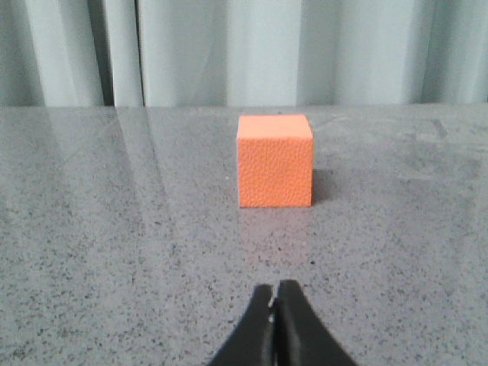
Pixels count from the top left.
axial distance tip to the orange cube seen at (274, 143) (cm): 22.3
